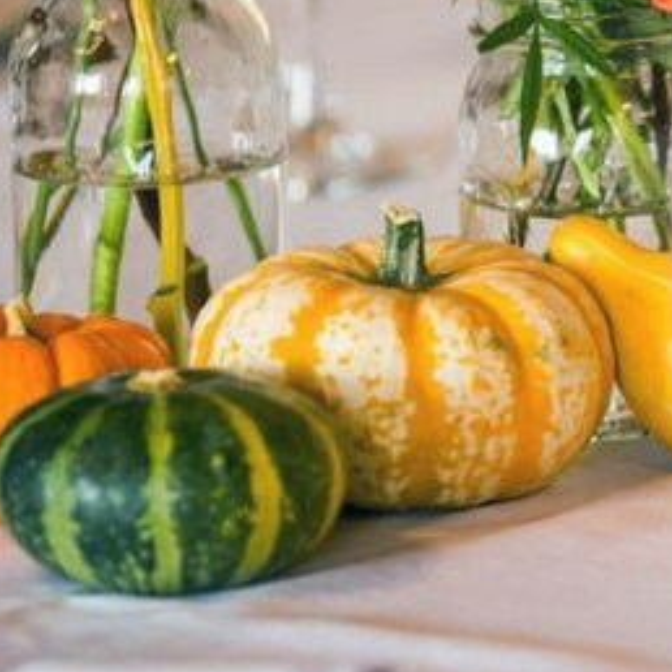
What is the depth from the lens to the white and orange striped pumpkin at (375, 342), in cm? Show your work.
Edges: (189, 358), (614, 358)
Real size across the line of sight ≈ 10.7 cm
Size in pixels = 614 - 189 = 425 px
Focal length ≈ 5380 px
Distance from the camera = focal length · real size / size in pixels = 5380 · 10.7 / 425 = 135.4 cm
